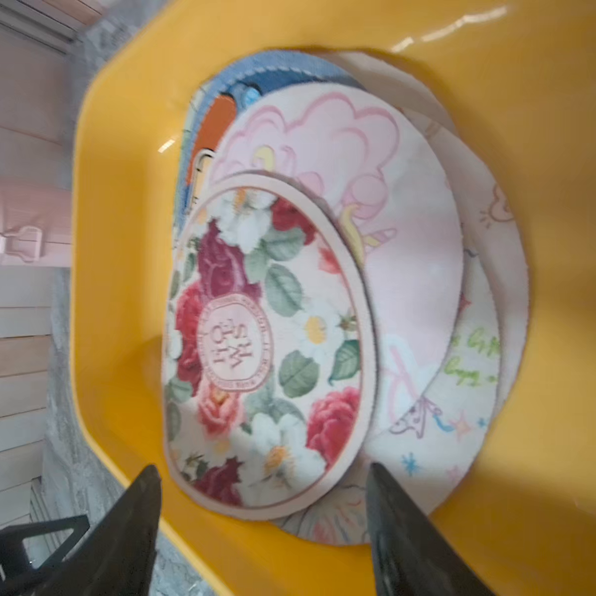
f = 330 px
**Question:** Give the along-axis distance from the fingertip plane to the floral coaster located at (266, 351).
**Answer:** 9.0 cm

**Question:** how much do we shift the wrist sideways to center the fingers on the floral coaster located at (266, 351)
**Answer:** Left 0.2 cm

